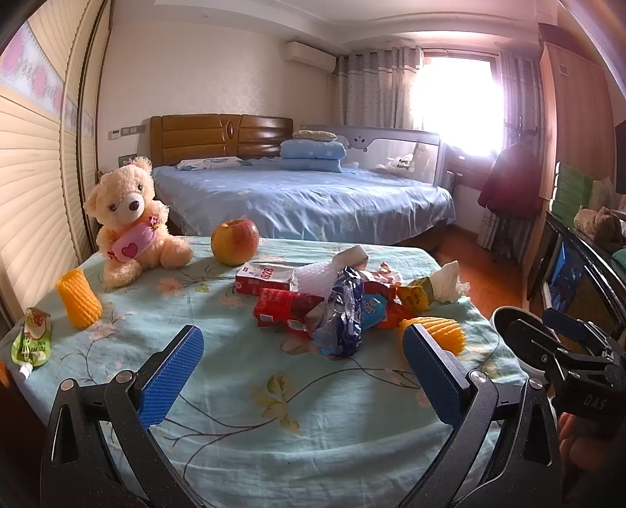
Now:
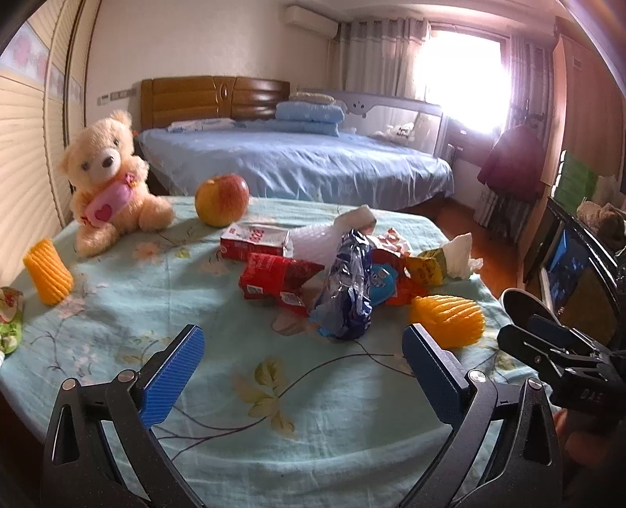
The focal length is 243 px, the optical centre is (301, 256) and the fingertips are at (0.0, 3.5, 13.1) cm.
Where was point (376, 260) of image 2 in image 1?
[368, 290]
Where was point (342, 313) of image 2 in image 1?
[336, 334]
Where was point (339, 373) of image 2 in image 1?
[337, 383]
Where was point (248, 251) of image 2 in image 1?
[260, 286]
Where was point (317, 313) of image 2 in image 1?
[317, 335]
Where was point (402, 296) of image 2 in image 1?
[392, 319]
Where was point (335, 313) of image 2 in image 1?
[331, 335]
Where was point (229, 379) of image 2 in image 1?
[247, 389]
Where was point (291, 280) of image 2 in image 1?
[296, 310]
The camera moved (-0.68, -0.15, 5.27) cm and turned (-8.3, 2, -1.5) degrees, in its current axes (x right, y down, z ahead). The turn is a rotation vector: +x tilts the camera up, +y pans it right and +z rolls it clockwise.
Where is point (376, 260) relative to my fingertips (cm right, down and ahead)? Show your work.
In image 1: (368, 290)
Lens distortion: small
With the camera's turn undone = (368, 290) rotated by (8.3, -2, 1.5) degrees = (358, 256)
Shift in x = 358 − 376 = -18 px
Pixels from centre = 358 − 301 = 57 px
Depth = (focal length × move right − pixels from centre × move ahead) ÷ shift = (243 × (-0.68) − 57 × 5.27) ÷ (-18) = (-165.24 − 300.39) ÷ (-18) = -465.63 ÷ (-18) = 25.9 cm
Right of the camera ≈ 8.3 cm
Down from the camera ≈ 0.4 cm
From the fingertips = (right, down, depth) − fingertips = (8.3, 0.4, 25.9) − (0.0, 3.5, 13.1) = (8.3, -3.1, 12.8) cm
Between the fingers? no
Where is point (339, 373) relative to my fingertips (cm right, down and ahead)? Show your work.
In image 1: (337, 383)
Lens distortion: too large to triangulate
Depth by eye ≈ 18.9 cm
Right of the camera ≈ 3.3 cm
Down from the camera ≈ 10.0 cm
From the fingertips = (right, down, depth) − fingertips = (3.3, 10.0, 18.9) − (0.0, 3.5, 13.1) = (3.3, 6.5, 5.8) cm
Between the fingers? no
